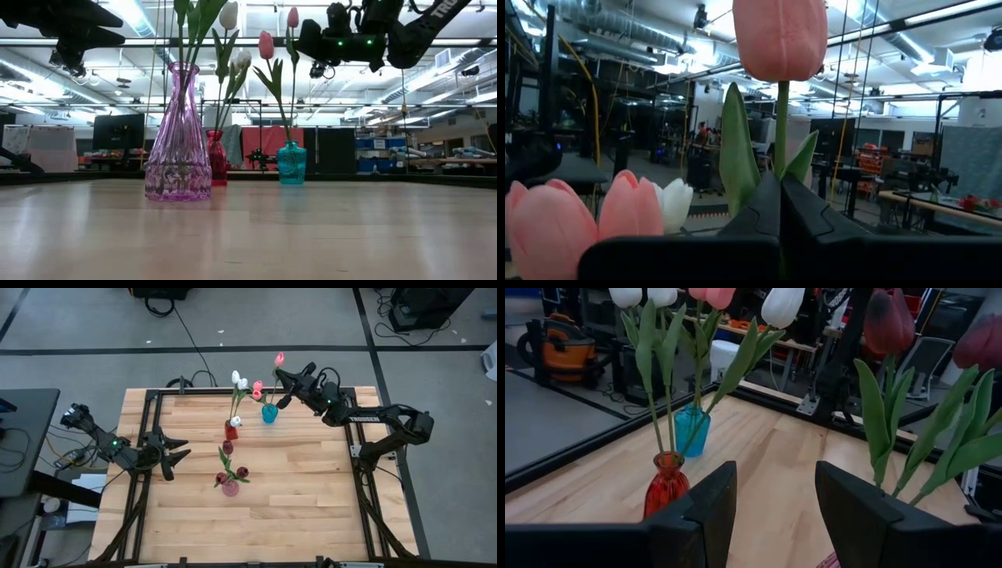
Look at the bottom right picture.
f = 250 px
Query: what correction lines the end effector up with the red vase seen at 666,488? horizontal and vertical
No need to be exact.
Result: 0.12 m left and 0.12 m down, roughly.
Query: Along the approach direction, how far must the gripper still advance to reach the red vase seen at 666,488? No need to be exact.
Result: 0.18 m.
